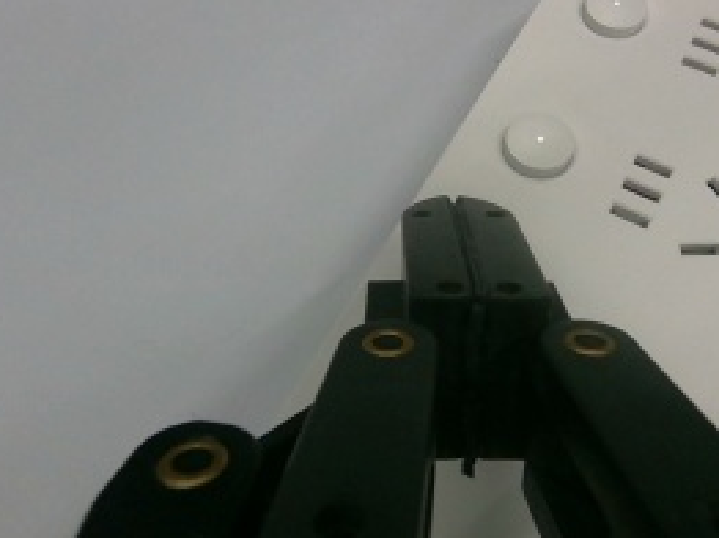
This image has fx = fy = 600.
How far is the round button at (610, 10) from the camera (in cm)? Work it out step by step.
True size ~ 1.4 cm
Edge pixels: (583, 10), (646, 10)
Apparent size = 646 - 583 = 63 px
Distance from the camera = focal length * true size / apparent size = 600 * 1.4 / 63 = 13.3 cm
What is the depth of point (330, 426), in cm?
6.1
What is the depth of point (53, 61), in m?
0.175
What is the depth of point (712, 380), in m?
0.100
